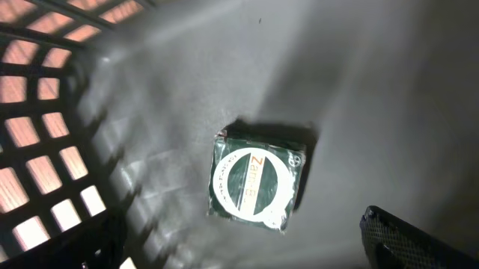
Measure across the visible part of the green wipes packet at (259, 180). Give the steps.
Actual span: about 6.0 cm
Endpoints: (211, 169), (297, 190)
Apparent span = sqrt((297 - 211)^2 + (190 - 169)^2) = 89 px
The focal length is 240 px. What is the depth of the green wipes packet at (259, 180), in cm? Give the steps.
Depth = focal length * actual span / apparent span = 240 * 6.0 / 89 = 16.2 cm
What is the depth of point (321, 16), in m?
0.157
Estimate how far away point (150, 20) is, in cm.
17.4
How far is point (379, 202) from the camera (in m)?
0.176
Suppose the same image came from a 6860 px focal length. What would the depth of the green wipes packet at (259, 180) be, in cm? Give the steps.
Depth = focal length * actual span / apparent span = 6860 * 6.0 / 89 = 462.5 cm
